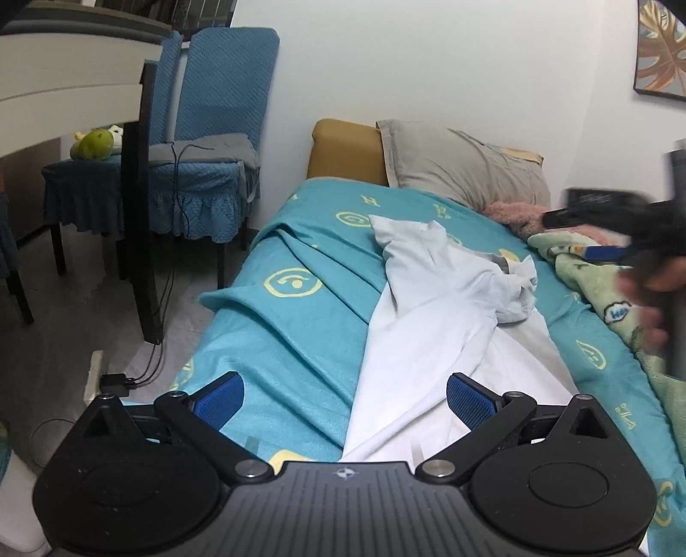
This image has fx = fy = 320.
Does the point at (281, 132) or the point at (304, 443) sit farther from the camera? The point at (281, 132).
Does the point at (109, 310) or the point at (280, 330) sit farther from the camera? The point at (109, 310).
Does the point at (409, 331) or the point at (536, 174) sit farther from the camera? The point at (536, 174).
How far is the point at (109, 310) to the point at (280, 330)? About 0.860 m.
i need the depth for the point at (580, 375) About 0.342 m.
